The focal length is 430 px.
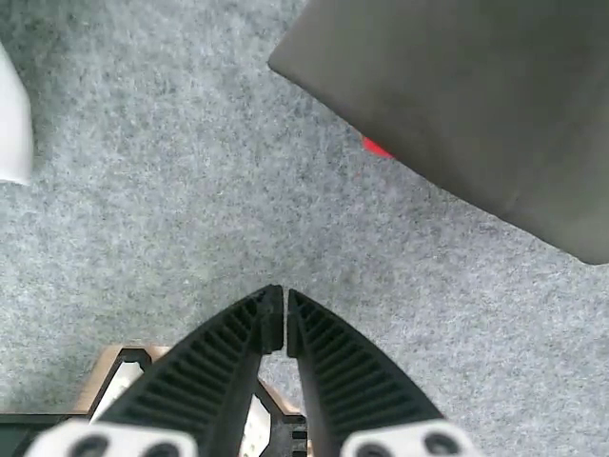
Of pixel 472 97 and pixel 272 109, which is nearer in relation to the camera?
pixel 472 97

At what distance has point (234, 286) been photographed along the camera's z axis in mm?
243

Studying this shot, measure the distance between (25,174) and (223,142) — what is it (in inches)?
3.96

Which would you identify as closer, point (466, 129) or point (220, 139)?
point (466, 129)

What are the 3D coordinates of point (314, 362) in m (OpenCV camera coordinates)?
(0.003, 0.032, 0.100)

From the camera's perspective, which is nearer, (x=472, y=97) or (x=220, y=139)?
(x=472, y=97)

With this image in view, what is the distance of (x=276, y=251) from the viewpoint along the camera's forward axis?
23.5 centimetres

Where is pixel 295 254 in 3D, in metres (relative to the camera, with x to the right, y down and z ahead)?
(-0.003, 0.016, 0.236)

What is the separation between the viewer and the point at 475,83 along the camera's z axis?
14.4 centimetres

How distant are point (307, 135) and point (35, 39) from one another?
130 mm

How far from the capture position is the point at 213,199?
0.734 feet

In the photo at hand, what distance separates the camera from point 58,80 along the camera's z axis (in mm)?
201

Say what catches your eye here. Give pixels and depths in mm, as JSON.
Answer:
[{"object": "dark shirt", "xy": [476, 106], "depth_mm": 146}]

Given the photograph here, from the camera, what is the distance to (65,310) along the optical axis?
0.248 m

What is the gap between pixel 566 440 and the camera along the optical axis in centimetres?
29.1

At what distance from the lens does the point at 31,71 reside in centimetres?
20.0

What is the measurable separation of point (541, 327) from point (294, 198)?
0.547 ft

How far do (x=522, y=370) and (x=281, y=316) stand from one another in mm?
213
